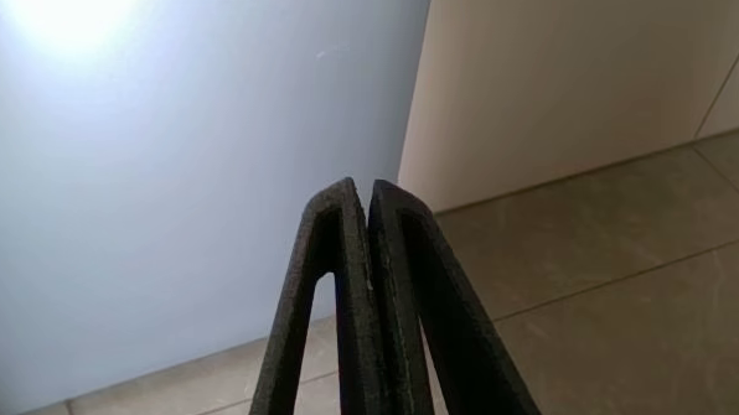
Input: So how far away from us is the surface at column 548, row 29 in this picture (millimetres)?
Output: About 1107 millimetres.
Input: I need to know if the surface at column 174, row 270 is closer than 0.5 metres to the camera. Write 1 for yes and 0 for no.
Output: 0
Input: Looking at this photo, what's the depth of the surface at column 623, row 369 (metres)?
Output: About 1.217 metres.
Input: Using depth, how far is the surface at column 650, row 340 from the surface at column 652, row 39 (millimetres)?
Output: About 455 millimetres.
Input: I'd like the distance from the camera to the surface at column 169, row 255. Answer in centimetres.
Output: About 93.8 centimetres.
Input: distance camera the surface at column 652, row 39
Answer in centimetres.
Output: About 123.9 centimetres.
